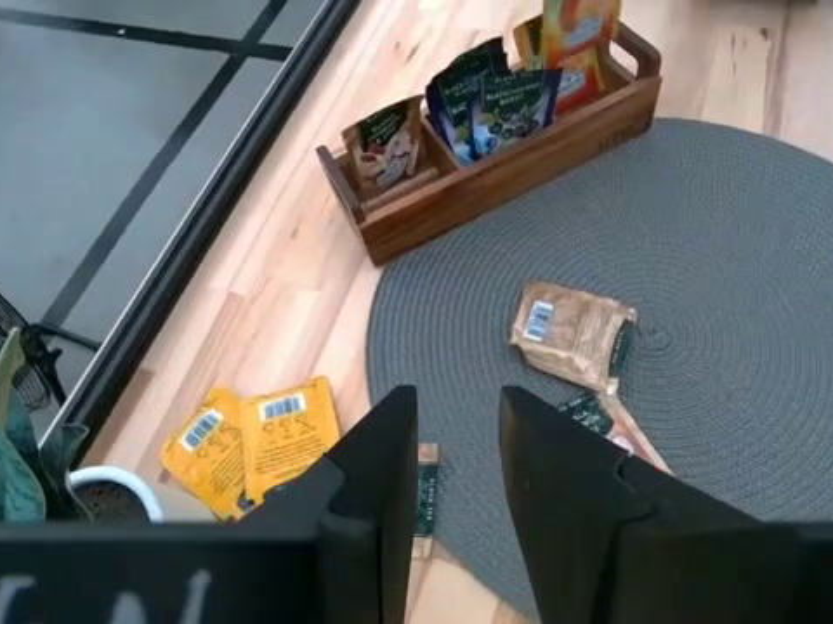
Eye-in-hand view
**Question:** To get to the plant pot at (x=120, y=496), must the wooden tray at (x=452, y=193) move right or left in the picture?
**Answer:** left

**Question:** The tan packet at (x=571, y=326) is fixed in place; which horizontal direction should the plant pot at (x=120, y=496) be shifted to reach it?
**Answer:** right

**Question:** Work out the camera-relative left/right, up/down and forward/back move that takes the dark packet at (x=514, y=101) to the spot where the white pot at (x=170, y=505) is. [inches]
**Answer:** 7.9 left, 9.7 down, 2.6 back

